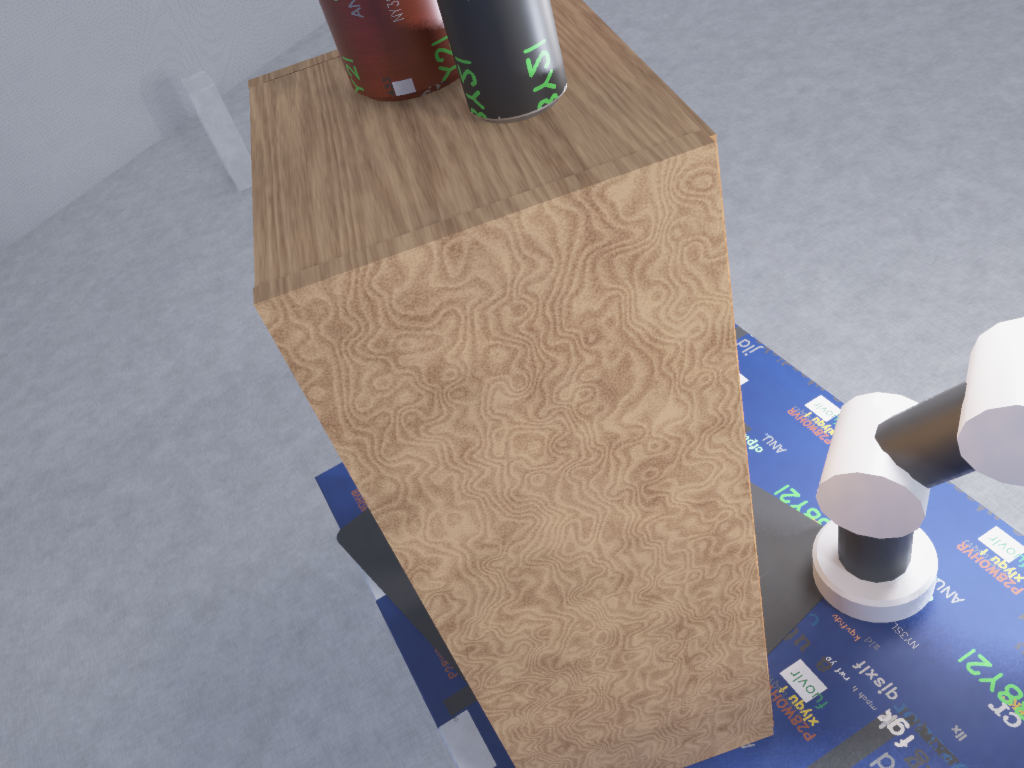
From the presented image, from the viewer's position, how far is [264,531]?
6.880 feet

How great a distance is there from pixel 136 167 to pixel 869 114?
9.840ft

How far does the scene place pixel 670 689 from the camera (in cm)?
68.0

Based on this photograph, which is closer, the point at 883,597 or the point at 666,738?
the point at 666,738

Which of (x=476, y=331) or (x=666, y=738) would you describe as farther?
(x=666, y=738)

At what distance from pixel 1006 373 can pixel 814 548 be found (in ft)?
0.982

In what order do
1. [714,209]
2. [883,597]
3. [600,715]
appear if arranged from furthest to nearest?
[883,597]
[600,715]
[714,209]

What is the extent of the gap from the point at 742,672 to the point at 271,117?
530 millimetres

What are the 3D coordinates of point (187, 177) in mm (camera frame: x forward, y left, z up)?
(3674, 1355, 862)

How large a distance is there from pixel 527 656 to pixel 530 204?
34.4 centimetres

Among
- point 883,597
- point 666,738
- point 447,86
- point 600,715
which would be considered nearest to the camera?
point 447,86

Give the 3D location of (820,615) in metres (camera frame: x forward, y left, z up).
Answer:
(0.844, -0.296, -0.222)

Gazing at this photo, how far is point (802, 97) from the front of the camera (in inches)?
115.24

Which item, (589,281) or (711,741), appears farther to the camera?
(711,741)

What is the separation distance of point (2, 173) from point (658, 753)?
12.201ft

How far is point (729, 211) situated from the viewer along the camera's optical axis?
2566mm

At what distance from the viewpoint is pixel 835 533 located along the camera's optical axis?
2.826 ft

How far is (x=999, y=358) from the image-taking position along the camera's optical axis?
2.067ft

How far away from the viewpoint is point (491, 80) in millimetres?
429

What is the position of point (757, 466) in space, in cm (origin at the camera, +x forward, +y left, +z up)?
(98.9, -27.6, -9.3)

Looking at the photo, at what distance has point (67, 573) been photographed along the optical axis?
7.079ft

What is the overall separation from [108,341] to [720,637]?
270.5cm

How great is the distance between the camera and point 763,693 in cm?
72.0
